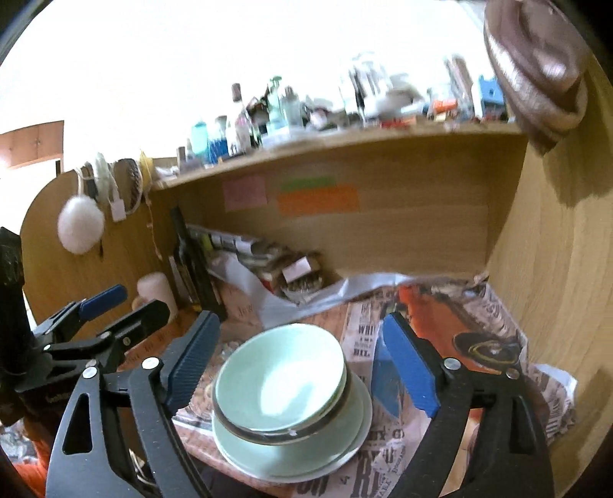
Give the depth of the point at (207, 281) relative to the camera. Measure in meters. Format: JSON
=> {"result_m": 0.504}
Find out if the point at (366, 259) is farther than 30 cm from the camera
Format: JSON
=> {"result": true}
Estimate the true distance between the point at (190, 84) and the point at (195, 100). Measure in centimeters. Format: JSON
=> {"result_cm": 7.7}
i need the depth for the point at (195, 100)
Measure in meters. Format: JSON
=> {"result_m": 0.596}
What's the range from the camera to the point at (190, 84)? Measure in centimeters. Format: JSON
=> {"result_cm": 58.2}
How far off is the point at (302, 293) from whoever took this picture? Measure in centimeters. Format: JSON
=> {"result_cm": 54.2}
